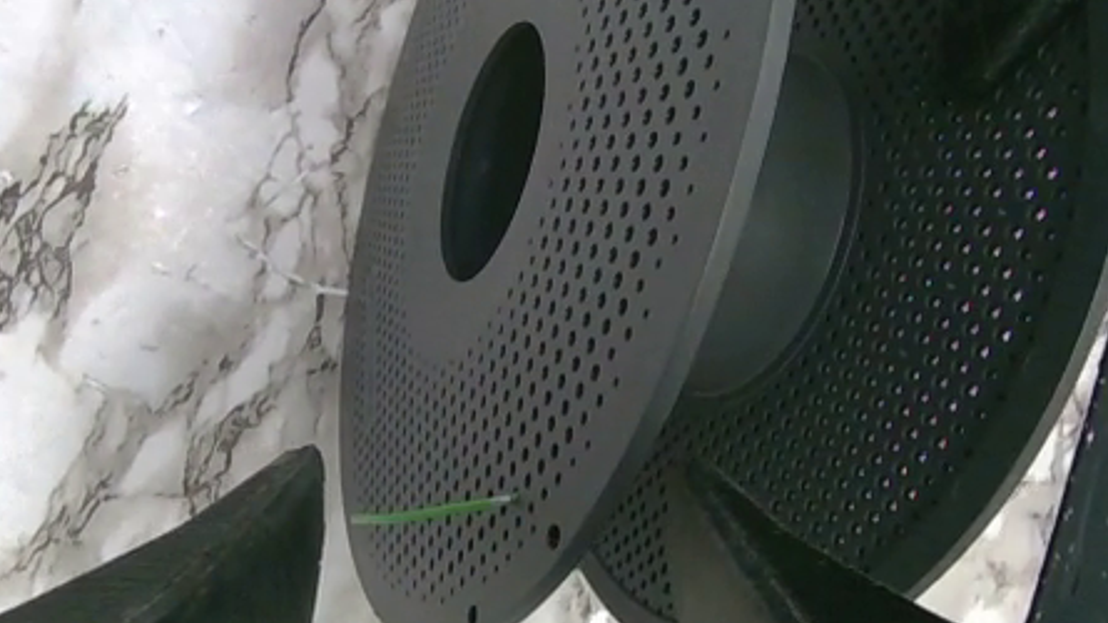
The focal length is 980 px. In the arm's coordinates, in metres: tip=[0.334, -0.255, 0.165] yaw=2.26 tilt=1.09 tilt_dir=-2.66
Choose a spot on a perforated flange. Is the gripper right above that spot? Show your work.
Perforated flange: pixel (915, 397)
Spot straight below the gripper: (492, 477)
Gap right in the image ≈ 0.070 m
Gap up in the image ≈ 0.014 m
Image right, in the arm's axes = (cos(yaw), sin(yaw)) = (cos(2.26), sin(2.26)) = (-0.636, 0.772)
Image up, in the arm's axes = (-sin(yaw), cos(yaw)) = (-0.772, -0.636)
Move = gap right × image right + gap up × image up = 0.070 × (-0.636, 0.772) + 0.014 × (-0.772, -0.636) = (-0.055, 0.045) m
New position = tip + move = (0.334, -0.255) + (-0.055, 0.045) = (0.279, -0.210) m
Length of the move = √((-0.055)² + 0.045²) = 0.071 m
Lined up (within 0.02 m)? 0.071 ≥ 0.02, so no
